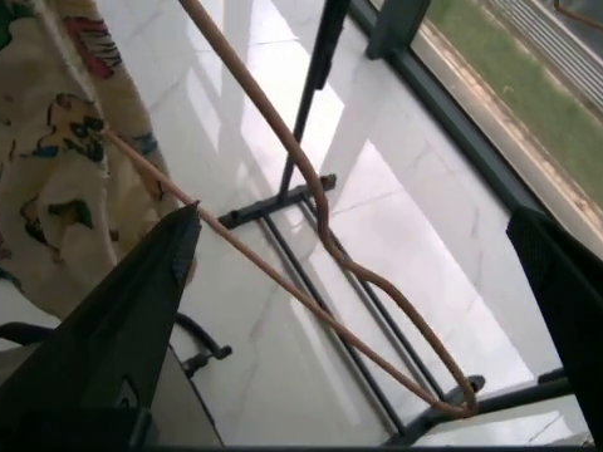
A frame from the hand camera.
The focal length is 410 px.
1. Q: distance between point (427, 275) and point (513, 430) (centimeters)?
48 centimeters.
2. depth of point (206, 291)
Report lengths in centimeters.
108 centimeters.
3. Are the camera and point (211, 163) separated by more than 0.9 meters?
Yes.
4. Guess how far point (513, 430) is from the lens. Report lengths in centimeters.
107 centimeters.
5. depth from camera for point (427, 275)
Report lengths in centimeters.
125 centimeters.
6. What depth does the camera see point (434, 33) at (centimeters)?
151 centimeters.
